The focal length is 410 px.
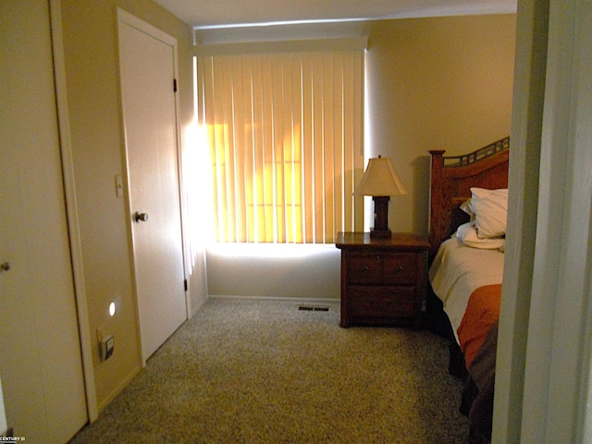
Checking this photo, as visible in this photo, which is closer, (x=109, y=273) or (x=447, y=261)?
(x=109, y=273)

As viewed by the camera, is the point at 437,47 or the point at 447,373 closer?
the point at 447,373

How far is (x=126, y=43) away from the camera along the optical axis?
2395 millimetres

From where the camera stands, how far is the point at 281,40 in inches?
133

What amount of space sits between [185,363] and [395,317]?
5.00ft

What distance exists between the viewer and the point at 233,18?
321 cm

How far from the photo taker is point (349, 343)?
2.86 m

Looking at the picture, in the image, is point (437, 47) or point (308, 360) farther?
point (437, 47)

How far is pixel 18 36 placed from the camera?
1631 millimetres

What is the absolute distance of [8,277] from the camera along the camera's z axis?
5.17 ft

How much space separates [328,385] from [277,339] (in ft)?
2.24

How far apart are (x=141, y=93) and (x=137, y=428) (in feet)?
6.20

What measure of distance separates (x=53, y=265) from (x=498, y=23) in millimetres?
3417

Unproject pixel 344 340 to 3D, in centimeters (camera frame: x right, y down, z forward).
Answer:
(34, 83, 291)

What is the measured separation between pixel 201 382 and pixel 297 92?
7.52 feet

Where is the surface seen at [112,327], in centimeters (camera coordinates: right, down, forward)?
(-100, 58, 226)

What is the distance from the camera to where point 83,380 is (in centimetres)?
202

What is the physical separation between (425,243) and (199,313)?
6.22ft

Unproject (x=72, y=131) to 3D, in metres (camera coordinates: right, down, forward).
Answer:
(-1.05, -0.42, 1.94)

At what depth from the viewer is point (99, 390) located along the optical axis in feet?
7.02

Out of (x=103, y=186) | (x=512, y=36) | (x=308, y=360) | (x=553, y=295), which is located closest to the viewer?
(x=553, y=295)

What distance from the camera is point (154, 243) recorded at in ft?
9.05

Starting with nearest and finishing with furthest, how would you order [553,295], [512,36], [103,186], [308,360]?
1. [553,295]
2. [103,186]
3. [308,360]
4. [512,36]
